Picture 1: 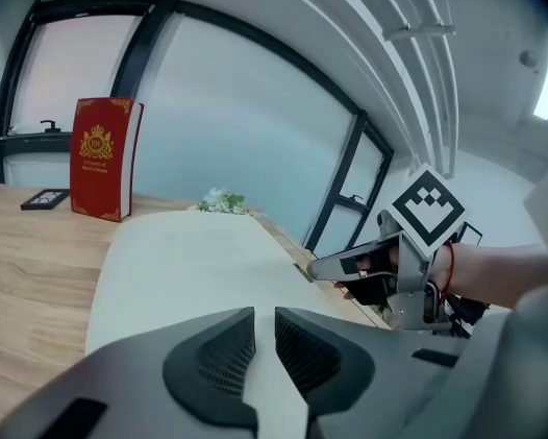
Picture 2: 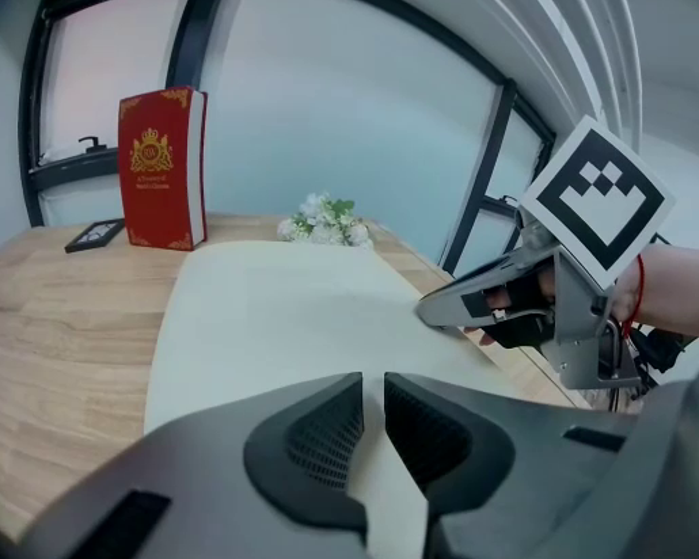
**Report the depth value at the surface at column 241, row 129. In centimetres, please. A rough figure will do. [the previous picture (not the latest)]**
91 centimeters

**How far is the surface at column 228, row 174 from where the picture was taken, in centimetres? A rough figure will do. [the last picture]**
79 centimeters

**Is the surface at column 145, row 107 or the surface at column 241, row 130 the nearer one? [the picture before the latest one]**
the surface at column 145, row 107

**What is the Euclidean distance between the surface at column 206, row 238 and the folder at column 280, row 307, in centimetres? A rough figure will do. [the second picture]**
33 centimeters

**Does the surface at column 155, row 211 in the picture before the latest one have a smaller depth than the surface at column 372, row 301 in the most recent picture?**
no

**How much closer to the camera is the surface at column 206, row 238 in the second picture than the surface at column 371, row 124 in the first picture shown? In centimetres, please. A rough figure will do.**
99 centimeters

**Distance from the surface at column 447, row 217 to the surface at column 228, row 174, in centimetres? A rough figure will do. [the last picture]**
132 centimeters

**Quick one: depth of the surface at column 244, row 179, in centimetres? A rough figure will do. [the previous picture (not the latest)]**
106 centimeters

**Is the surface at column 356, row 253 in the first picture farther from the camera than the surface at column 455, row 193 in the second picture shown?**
no

